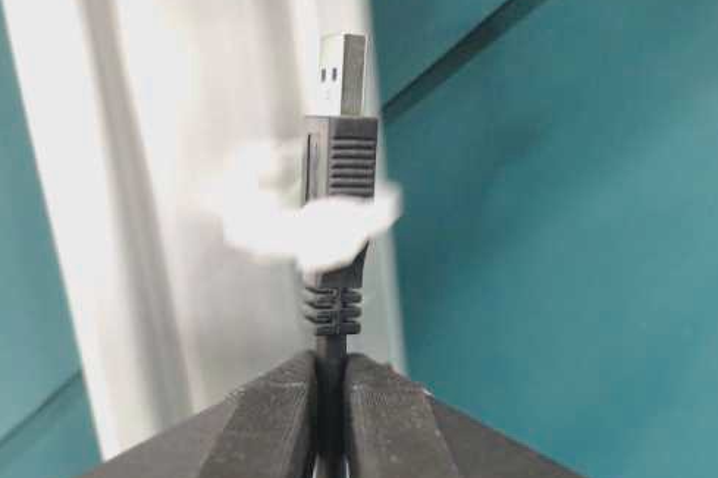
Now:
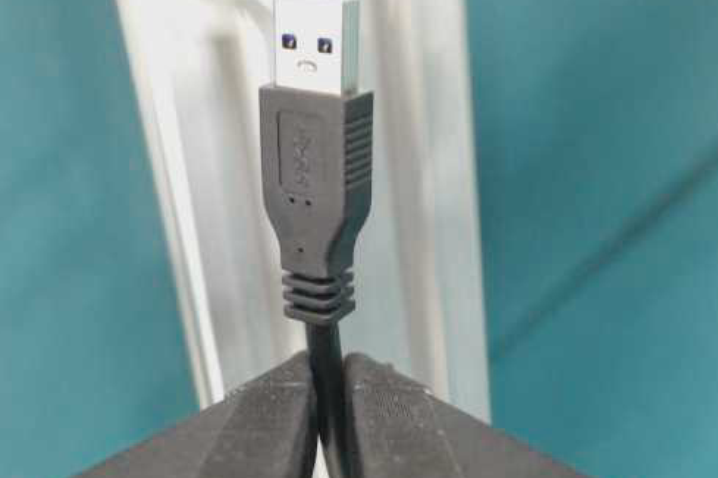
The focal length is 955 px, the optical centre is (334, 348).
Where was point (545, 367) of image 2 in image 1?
[473, 111]
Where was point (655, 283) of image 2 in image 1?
[610, 10]
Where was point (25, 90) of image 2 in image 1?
out of view
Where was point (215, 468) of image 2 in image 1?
on the gripper
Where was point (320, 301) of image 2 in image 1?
moved
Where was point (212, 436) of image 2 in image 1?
on the gripper
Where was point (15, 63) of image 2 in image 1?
out of view
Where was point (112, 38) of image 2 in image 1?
out of view
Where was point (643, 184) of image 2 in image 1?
out of view
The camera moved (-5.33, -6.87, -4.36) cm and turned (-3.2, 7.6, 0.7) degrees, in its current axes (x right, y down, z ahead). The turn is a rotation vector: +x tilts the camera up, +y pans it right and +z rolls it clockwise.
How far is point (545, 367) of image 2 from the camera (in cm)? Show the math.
Same point in image 1: (473, 111)
Lens distortion: small
With the camera's turn undone = (473, 111) rotated by (3.2, -7.6, -0.7) degrees = (343, 55)
Disparity in y = 55 - 367 = -312 px
Pixels from centre = 55 - 348 = -293 px
Depth = (focal length * move down - pixels from centre * move ahead) / disparity = (955 * (-6.87) - (-293) * (-4.36)) / (-312) = (-6560.85 - 1277.48) / (-312) = -7838.33 / (-312) = 25.1 cm
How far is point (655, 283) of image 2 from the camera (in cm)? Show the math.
Same point in image 1: (610, 10)
Lens distortion: small
With the camera's turn undone = (610, 10) rotated by (3.2, -7.6, -0.7) degrees = (477, -43)
Disparity in y = -43 - 283 = -326 px
Pixels from centre = -43 - 348 = -391 px
Depth = (focal length * move down - pixels from centre * move ahead) / disparity = (955 * (-6.87) - (-391) * (-4.36)) / (-326) = (-6560.85 - 1704.76) / (-326) = -8265.61 / (-326) = 25.4 cm
